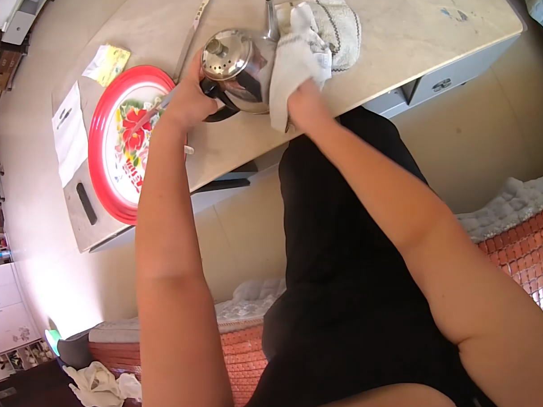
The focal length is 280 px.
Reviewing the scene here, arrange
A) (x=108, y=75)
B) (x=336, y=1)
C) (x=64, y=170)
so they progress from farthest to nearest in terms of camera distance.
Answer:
(x=64, y=170) → (x=108, y=75) → (x=336, y=1)

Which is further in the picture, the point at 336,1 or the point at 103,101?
the point at 103,101

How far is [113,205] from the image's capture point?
65.7 cm

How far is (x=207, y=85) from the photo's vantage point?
0.382 m

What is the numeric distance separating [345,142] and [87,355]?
1.482 m

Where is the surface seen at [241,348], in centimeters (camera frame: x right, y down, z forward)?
(-7.7, 38.5, 65.5)

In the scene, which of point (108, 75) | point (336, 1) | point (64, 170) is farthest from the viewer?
point (64, 170)

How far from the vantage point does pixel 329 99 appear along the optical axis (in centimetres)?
45.1

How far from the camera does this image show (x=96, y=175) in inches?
26.31

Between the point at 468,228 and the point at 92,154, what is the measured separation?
3.221 feet

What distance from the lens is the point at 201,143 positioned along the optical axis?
0.586m

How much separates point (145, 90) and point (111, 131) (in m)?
0.167

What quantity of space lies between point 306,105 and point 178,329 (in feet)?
1.062

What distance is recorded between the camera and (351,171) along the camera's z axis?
369 millimetres

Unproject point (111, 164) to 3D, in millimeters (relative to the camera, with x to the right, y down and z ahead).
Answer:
(-446, -103, 671)

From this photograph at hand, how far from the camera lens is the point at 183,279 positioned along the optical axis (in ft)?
0.924

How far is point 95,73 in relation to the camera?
57.7cm

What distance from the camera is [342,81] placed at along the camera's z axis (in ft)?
1.437

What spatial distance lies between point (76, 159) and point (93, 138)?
174 mm

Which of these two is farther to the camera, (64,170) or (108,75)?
(64,170)

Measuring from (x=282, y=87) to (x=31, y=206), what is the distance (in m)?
2.828

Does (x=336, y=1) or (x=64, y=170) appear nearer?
(x=336, y=1)

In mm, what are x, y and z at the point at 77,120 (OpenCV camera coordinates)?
(-662, -271, 735)
